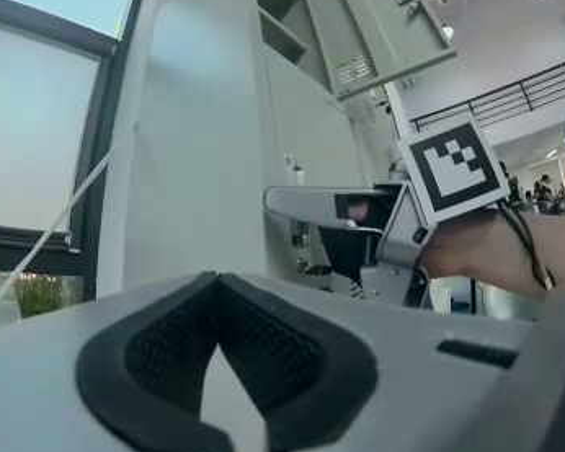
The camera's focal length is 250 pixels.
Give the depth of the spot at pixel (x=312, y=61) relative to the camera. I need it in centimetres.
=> Approx. 53.3 cm.
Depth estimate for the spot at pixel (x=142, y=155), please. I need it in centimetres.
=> Approx. 46.5 cm.
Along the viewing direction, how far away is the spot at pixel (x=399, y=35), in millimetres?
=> Approx. 410 mm.
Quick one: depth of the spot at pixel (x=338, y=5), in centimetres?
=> Approx. 47.2 cm.
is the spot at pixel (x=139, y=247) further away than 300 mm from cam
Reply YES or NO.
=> YES.
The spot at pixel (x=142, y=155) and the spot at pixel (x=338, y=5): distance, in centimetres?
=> Approx. 61.3 cm.
